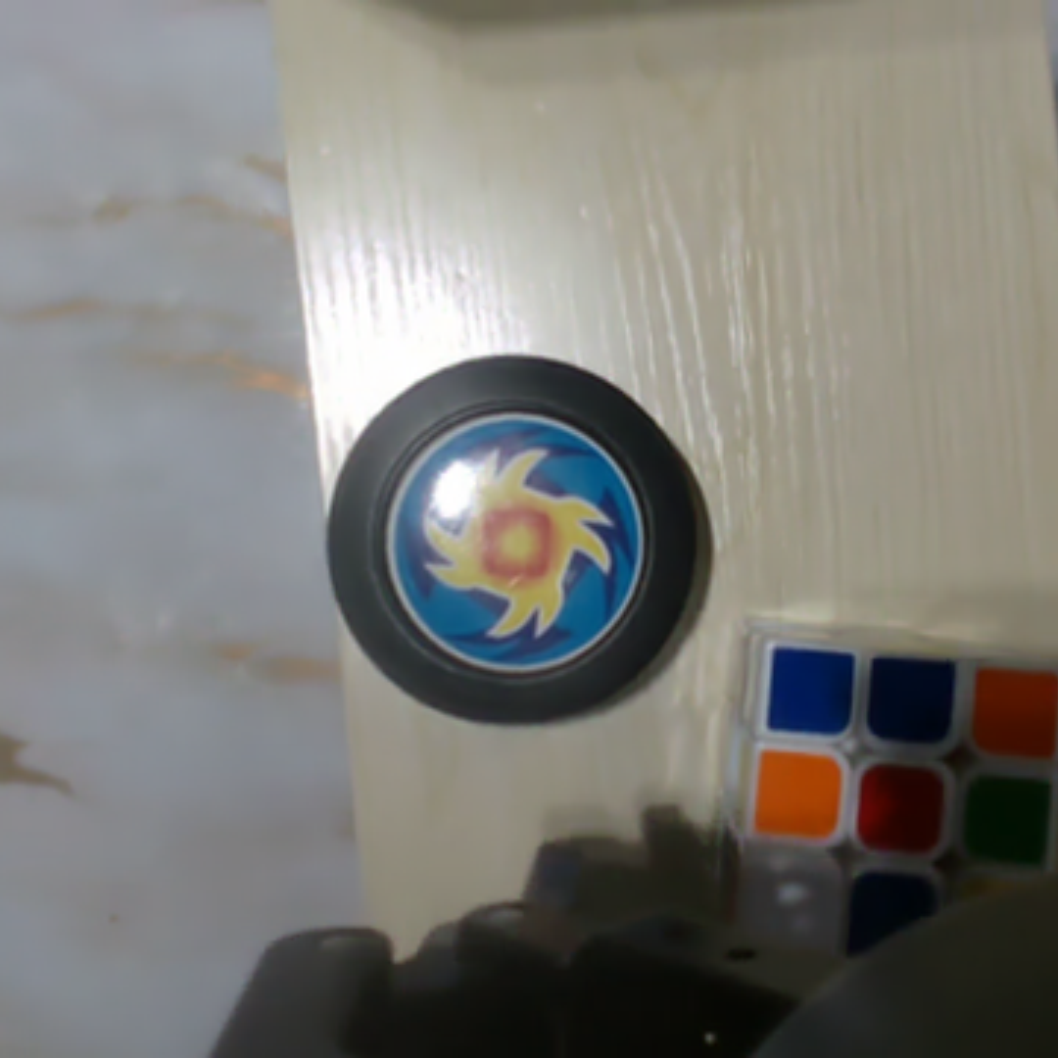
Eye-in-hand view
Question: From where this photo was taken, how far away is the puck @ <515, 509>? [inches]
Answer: 10.2 inches.

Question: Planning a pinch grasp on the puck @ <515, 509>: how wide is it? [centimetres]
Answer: 7.3 centimetres.

